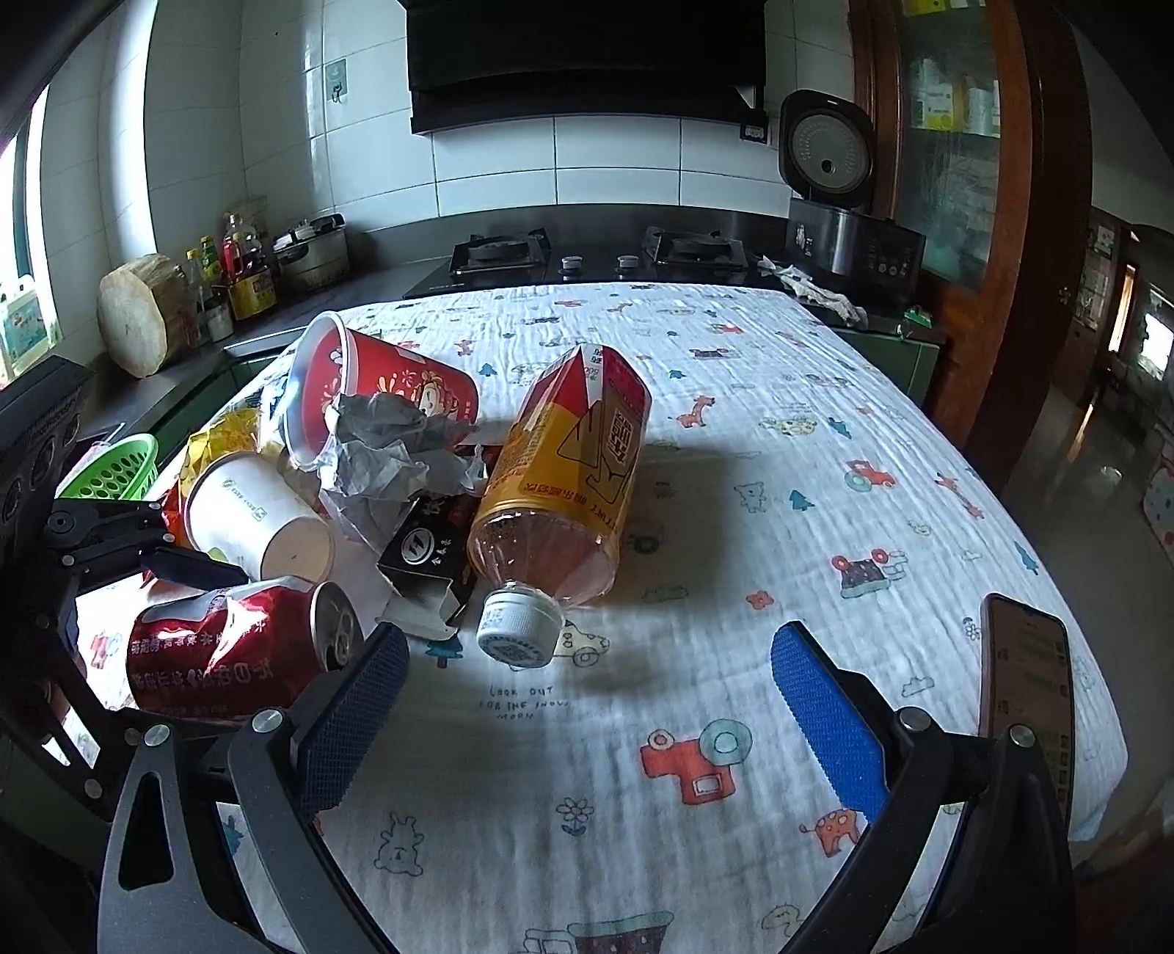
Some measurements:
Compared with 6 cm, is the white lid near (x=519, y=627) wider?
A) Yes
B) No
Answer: B) No
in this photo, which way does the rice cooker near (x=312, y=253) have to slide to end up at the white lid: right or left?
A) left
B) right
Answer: B) right
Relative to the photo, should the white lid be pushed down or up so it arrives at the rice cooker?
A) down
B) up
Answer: B) up
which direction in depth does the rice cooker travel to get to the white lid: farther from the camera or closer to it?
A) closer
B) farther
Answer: A) closer
